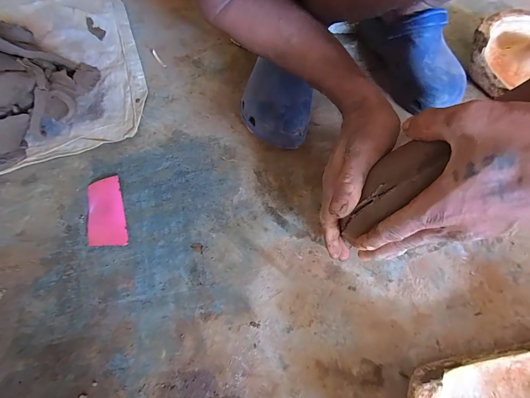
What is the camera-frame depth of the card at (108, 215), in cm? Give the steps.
Opposite edges: (107, 176), (108, 245)
True span parallel to the image plane ≈ 9.6 cm
Apparent span = √((108 - 107)² + (245 - 176)²) = 69 px
Focal length ≈ 270 px
Depth = focal length · true span / apparent span = 270 · 9.6 / 69 = 37.6 cm
